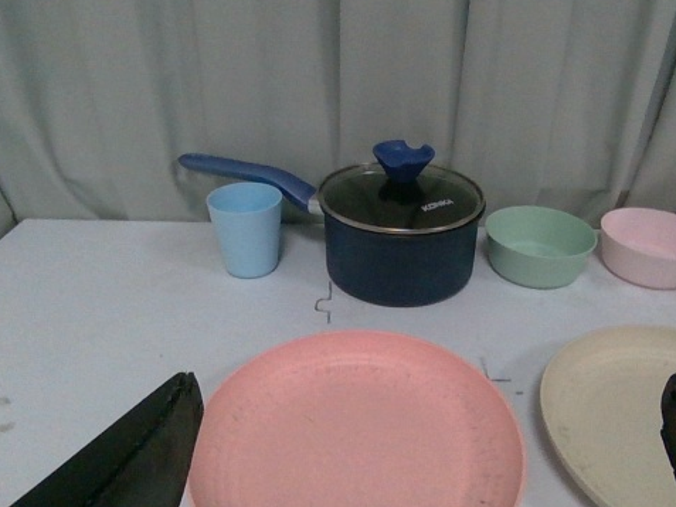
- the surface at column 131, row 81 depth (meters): 0.599
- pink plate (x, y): column 357, row 455
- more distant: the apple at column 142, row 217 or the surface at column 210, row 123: not in frame
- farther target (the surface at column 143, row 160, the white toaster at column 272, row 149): no white toaster in this image
